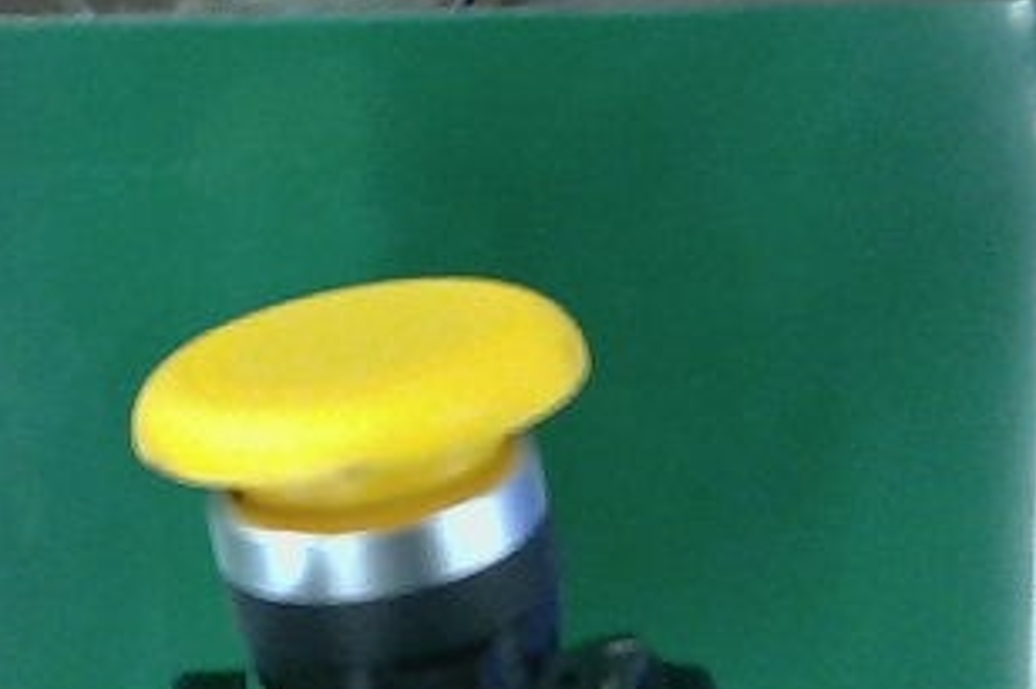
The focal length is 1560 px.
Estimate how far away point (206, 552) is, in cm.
20.5
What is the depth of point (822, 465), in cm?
20.8
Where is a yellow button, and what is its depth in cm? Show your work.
Location: (361, 404)
Edges: (141, 457), (588, 357)
Apparent size = sqrt((588 - 141)^2 + (457 - 357)^2) = 458 px
True size ≈ 4.3 cm
Depth = focal length * true size / apparent size = 1560 * 4.3 / 458 = 14.6 cm
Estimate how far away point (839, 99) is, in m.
0.204
